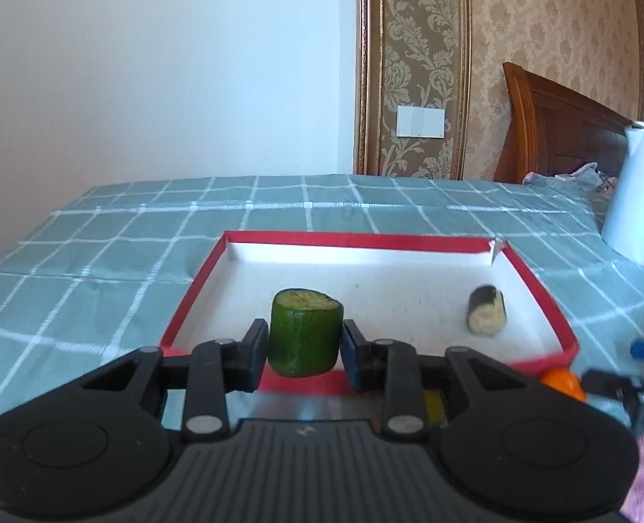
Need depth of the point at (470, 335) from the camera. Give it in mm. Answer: 277 mm
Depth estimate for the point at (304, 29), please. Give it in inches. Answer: 29.6 in
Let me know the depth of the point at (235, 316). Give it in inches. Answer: 11.5 in
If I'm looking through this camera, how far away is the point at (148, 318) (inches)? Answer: 11.0 in
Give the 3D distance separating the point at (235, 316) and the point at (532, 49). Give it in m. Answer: 1.485 m
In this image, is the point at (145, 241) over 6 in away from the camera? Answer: yep
